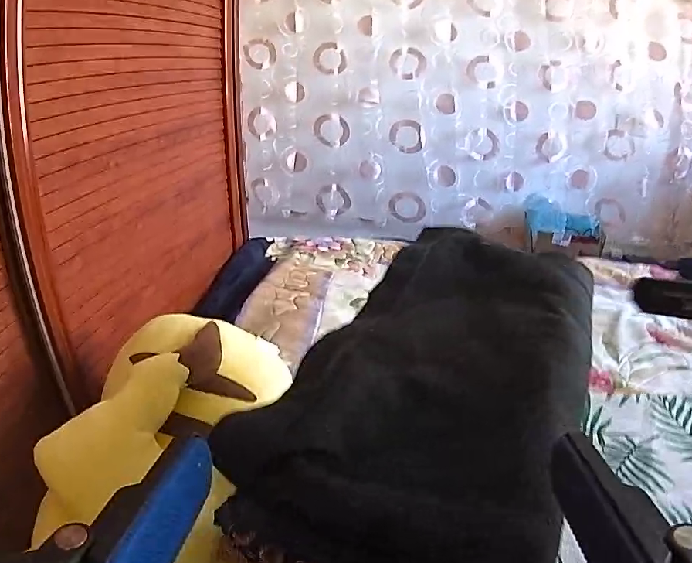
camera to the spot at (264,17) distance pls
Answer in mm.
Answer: 1802 mm.
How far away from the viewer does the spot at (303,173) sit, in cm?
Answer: 202.0 cm.
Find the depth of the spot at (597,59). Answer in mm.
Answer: 1583 mm.
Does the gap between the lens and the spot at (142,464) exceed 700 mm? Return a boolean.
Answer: False
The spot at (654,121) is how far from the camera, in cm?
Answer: 160.8 cm.
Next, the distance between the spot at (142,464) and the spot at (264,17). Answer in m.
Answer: 1.962 m.
